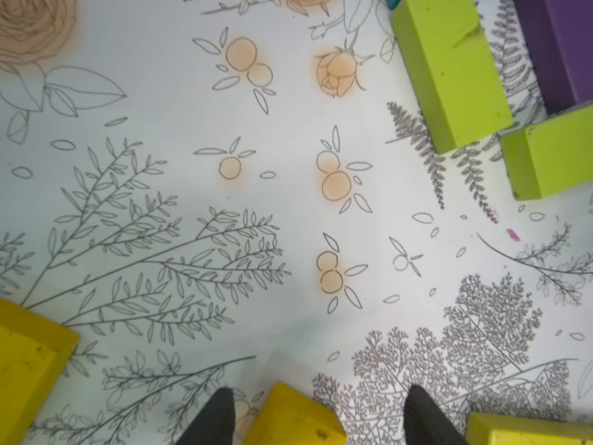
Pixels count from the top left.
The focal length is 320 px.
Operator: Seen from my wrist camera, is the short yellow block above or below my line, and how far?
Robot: down by 1.0 in
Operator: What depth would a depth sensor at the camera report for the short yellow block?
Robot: 4.4 in
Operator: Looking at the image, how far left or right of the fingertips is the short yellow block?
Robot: left by 0.3 in
